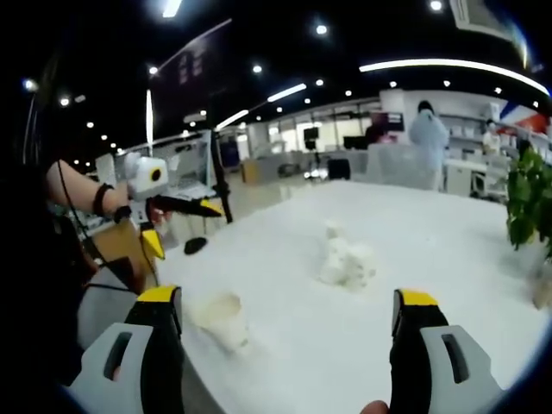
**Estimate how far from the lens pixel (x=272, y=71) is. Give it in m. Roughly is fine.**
about 3.2 meters

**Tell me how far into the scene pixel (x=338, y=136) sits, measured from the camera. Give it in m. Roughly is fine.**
about 5.2 meters

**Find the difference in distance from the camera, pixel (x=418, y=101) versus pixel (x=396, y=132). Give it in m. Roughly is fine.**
about 0.7 meters

